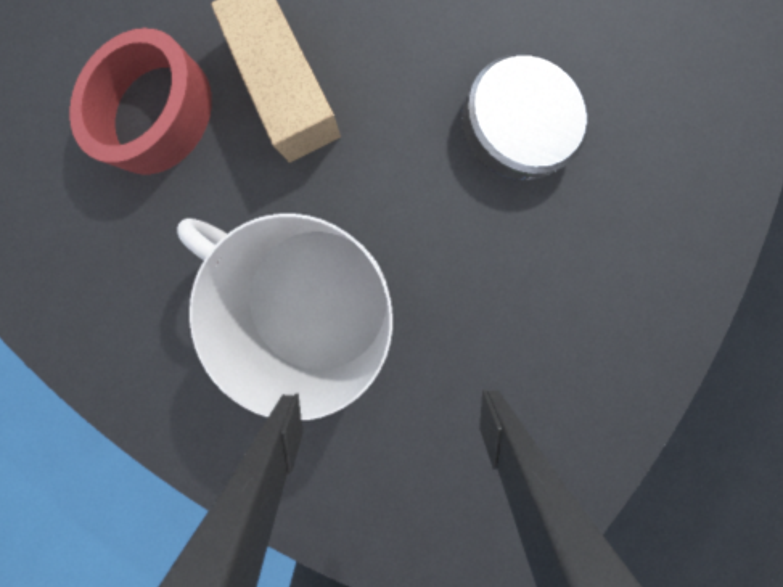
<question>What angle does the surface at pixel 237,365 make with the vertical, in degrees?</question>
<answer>~0°</answer>
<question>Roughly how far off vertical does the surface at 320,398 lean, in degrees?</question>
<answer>~0°</answer>
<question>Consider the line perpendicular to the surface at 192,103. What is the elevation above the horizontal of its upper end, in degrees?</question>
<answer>~0°</answer>
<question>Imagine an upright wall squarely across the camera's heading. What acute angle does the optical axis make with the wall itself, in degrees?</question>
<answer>~4°</answer>
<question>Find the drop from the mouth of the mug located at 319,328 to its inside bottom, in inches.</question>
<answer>~4 inches</answer>
